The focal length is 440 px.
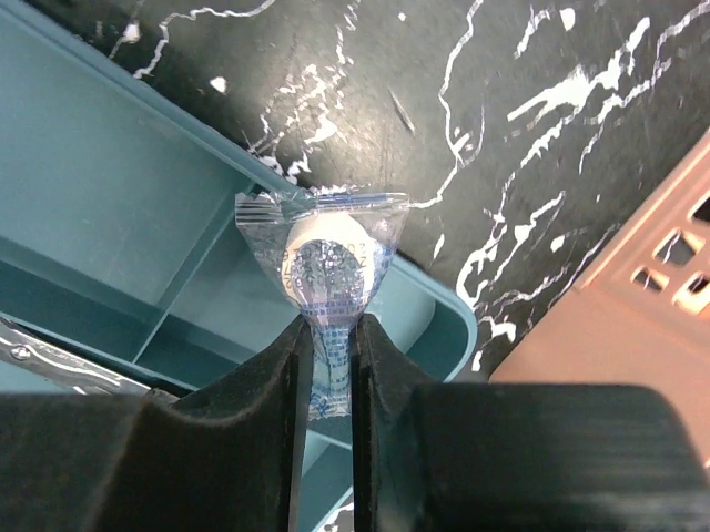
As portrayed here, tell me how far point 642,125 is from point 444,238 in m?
0.10

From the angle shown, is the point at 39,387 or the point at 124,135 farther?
the point at 39,387

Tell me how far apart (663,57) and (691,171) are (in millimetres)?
52

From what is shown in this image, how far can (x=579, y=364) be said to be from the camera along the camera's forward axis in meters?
0.19

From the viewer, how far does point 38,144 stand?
131 millimetres

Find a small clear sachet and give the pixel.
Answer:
[330,261]

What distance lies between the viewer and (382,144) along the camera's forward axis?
6.25 inches

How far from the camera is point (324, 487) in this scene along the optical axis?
0.667 feet

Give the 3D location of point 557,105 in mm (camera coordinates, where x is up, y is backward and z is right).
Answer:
(65, -170, 79)

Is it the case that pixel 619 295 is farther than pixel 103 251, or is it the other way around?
pixel 619 295

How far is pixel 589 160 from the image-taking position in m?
0.18

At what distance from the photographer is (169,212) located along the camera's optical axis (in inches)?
5.86

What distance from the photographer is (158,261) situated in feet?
0.51

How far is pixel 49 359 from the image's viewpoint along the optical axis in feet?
0.52

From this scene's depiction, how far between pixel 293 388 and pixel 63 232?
0.10m

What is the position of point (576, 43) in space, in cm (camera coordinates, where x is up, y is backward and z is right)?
(8.5, -16.1, 8.2)

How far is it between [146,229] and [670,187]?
220 millimetres

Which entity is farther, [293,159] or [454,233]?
[454,233]
